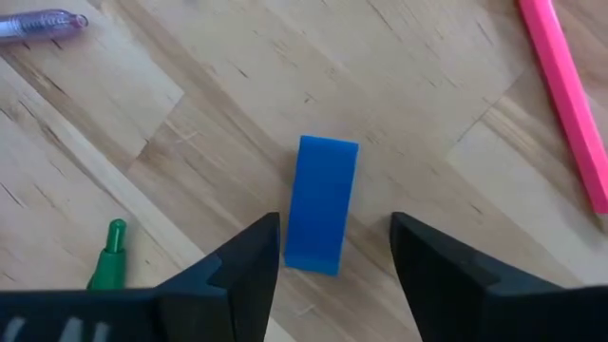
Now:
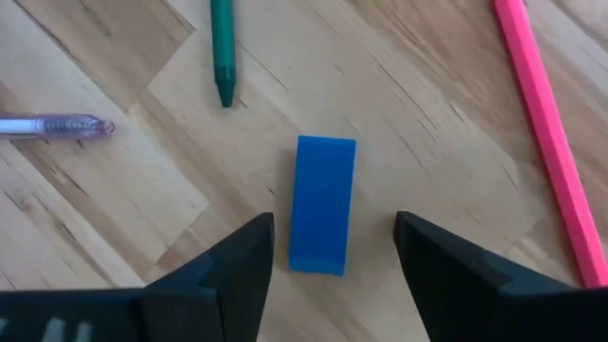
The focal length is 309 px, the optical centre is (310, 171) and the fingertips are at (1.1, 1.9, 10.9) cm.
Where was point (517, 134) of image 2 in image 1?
out of view
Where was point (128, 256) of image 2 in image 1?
[111, 155]
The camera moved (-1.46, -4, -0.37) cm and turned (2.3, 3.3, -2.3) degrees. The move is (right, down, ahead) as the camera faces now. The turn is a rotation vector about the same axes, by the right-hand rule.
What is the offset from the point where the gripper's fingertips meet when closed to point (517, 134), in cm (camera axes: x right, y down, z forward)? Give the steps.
Same point in image 1: out of view, so can't triangulate
Estimated depth ≈ 10.4 cm
Right of the camera = (x - centre x) · depth / focal length = (517 - 310) · 10.4 / 309 = 7.0 cm
Down from the camera = (y - centre y) · depth / focal length = (134 - 171) · 10.4 / 309 = -1.2 cm
From the fingertips = (right, down, depth) - fingertips = (7.0, -1.2, 10.4) - (1.1, 1.9, 10.9) = (5.9, -3.1, -0.5) cm
Between the fingers? no
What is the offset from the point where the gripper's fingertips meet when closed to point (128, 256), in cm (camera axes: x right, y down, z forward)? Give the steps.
Same point in image 1: (111, 155)
Lens distortion: small
With the camera's turn undone = (111, 155) rotated by (-2.3, -3.3, 2.3) degrees = (86, 158)
Shift in y = 158 - 256 = -98 px
Pixels from centre = 158 - 171 = -13 px
Depth = (focal length · move down - pixels from centre · move ahead) / shift = (309 · (-4) - (-13) · (-0.37)) / (-98) = (-1236 - 4.81) / (-98) = -1240.81 / (-98) = 12.7 cm
Right of the camera ≈ -7.6 cm
Down from the camera ≈ 3.6 cm
From the fingertips = (right, down, depth) - fingertips = (-7.6, 3.6, 12.7) - (1.1, 1.9, 10.9) = (-8.7, 1.7, 1.8) cm
Between the fingers? no
